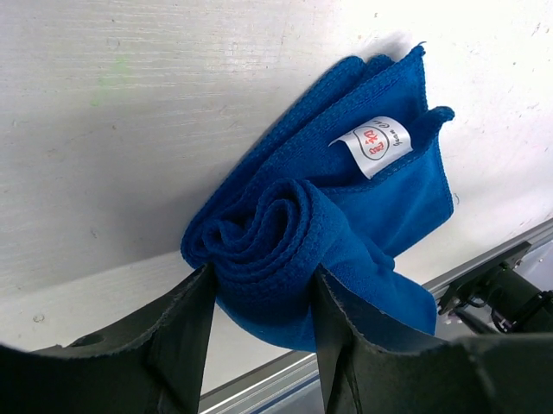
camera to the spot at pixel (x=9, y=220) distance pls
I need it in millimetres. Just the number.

108

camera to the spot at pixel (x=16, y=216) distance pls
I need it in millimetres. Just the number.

109

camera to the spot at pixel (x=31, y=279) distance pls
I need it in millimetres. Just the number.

125

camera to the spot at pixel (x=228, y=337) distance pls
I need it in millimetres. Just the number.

228

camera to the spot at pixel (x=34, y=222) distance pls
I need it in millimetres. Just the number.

113

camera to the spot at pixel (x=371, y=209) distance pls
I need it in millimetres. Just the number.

182

